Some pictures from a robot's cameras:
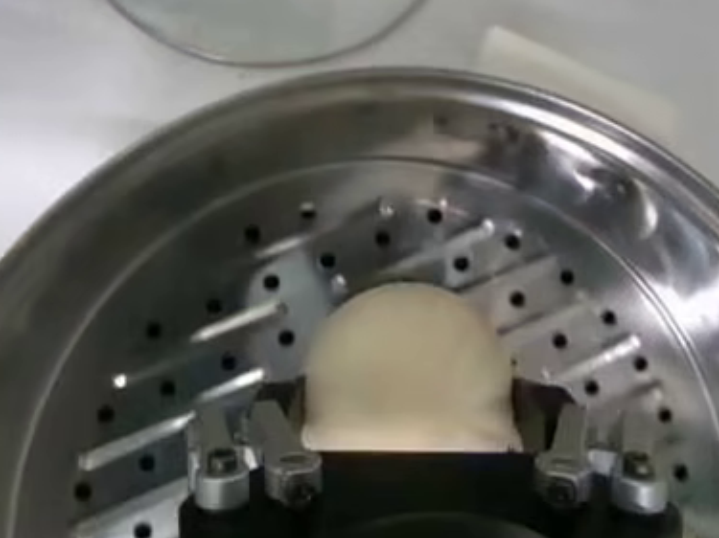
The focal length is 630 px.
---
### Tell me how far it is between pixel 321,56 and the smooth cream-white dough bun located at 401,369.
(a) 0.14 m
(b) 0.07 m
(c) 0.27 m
(c) 0.27 m

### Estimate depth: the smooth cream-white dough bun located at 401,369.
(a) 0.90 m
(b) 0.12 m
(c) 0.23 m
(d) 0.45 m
(c) 0.23 m

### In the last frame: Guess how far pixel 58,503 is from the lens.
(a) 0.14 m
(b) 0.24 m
(b) 0.24 m

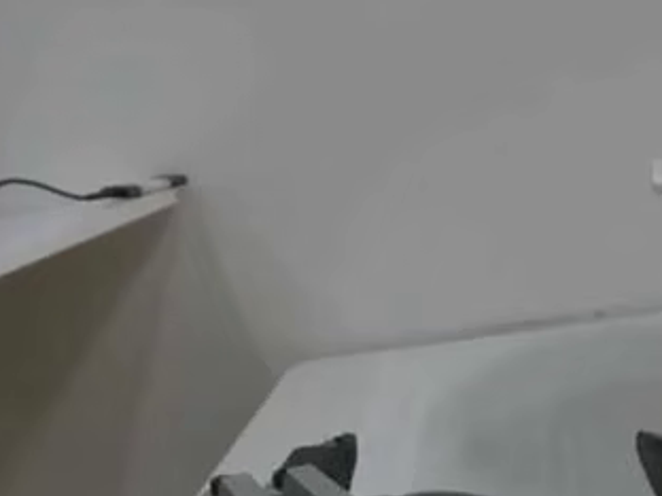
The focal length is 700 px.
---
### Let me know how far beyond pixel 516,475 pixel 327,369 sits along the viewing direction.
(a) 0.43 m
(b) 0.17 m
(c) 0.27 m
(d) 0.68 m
(c) 0.27 m

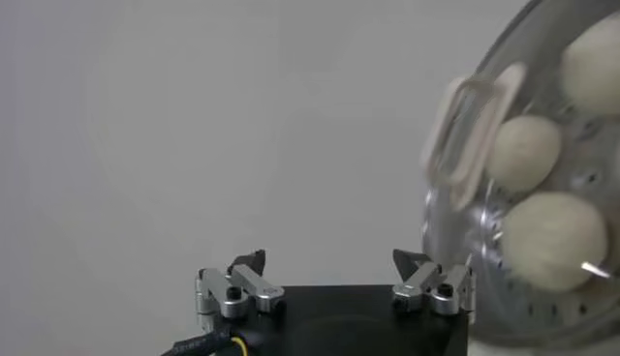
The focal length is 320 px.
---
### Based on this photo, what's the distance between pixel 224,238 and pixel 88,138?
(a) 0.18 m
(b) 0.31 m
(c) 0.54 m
(b) 0.31 m

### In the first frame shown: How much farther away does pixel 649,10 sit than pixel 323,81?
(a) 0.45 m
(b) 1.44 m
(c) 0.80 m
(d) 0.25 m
(d) 0.25 m

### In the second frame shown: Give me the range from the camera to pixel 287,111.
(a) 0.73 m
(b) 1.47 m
(a) 0.73 m

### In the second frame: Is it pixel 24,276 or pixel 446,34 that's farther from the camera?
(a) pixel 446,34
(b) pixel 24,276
(b) pixel 24,276

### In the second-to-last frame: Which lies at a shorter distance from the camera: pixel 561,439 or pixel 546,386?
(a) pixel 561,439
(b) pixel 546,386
(a) pixel 561,439

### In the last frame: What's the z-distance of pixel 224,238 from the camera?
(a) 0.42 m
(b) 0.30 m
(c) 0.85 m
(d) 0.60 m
(d) 0.60 m

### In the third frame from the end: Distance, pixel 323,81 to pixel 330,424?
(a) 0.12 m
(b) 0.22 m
(a) 0.12 m

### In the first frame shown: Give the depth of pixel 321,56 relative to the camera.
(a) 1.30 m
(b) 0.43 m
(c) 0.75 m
(b) 0.43 m

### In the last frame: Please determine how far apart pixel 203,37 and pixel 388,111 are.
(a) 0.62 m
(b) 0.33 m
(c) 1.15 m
(b) 0.33 m

